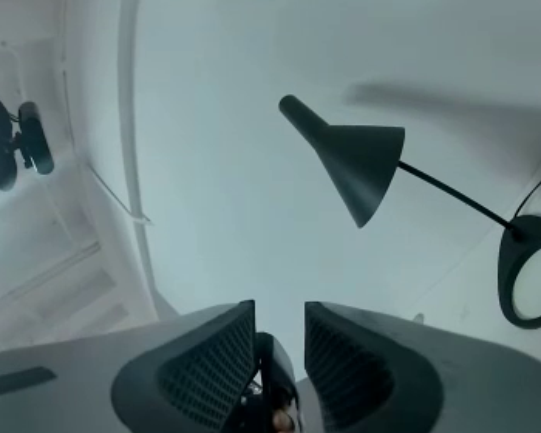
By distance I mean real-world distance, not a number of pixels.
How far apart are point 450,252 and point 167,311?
91.57 inches

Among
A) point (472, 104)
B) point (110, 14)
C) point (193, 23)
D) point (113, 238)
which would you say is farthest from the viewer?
point (113, 238)

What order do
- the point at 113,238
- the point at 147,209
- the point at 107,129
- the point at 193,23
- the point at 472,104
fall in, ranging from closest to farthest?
the point at 472,104, the point at 193,23, the point at 107,129, the point at 147,209, the point at 113,238

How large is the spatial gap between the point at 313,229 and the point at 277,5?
22.23 inches

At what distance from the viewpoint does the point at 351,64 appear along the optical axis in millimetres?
384

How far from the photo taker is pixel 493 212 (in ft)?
1.19

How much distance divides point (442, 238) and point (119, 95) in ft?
3.98

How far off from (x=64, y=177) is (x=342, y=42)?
227.4 centimetres

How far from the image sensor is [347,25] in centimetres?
34.7

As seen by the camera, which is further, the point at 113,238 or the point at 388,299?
the point at 113,238

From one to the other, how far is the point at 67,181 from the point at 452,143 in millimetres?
2486

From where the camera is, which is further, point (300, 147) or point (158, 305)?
point (158, 305)

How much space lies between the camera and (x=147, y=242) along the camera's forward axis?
1483 mm

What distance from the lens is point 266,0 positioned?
39.5 centimetres

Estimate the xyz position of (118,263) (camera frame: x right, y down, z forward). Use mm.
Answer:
(-1616, 536, 2264)

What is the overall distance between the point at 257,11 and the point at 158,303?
2316mm

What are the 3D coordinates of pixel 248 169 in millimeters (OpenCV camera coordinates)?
(-66, -137, 669)

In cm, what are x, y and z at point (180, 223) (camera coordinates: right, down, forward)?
(-42.6, 3.9, 107.1)

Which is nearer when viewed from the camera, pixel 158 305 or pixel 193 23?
pixel 193 23

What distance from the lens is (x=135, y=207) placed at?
125.6 cm

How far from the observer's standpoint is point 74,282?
7.806 feet

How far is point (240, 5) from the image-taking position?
0.43 metres

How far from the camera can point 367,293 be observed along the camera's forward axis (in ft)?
2.10
